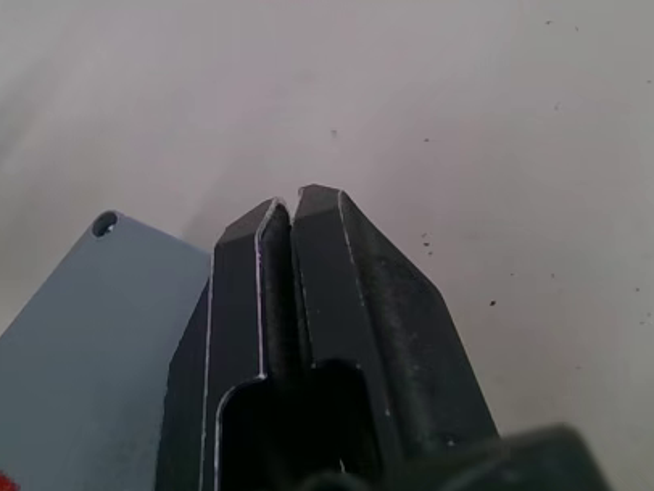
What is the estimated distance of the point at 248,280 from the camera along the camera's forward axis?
7.3 cm

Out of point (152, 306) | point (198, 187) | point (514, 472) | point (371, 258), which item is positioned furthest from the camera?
point (198, 187)

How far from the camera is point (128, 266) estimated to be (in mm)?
130

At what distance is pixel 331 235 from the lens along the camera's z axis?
77 millimetres

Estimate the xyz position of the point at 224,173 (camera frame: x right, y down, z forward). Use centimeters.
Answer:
(-3.5, -2.5, 21.1)

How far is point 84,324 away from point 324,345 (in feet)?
0.251

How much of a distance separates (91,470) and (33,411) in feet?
0.061

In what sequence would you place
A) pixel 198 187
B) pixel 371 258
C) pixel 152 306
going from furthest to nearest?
pixel 198 187 → pixel 152 306 → pixel 371 258

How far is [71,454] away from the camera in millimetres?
106

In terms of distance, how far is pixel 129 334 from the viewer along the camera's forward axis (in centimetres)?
11.9

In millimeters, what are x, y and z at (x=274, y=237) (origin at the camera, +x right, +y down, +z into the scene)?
(-7, -1, 80)

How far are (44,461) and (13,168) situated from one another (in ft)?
0.586

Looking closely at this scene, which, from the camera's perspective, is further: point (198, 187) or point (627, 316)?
point (198, 187)

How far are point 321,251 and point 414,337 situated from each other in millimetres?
16

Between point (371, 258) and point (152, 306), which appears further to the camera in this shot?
point (152, 306)

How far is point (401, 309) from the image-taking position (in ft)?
0.224

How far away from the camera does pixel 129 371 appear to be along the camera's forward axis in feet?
0.374

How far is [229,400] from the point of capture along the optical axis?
0.063 m

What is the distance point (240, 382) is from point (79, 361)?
6.7 cm

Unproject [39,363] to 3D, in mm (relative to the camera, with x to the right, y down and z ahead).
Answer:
(-56, 23, 120)

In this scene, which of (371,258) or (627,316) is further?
(627,316)

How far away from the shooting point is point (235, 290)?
0.240 ft
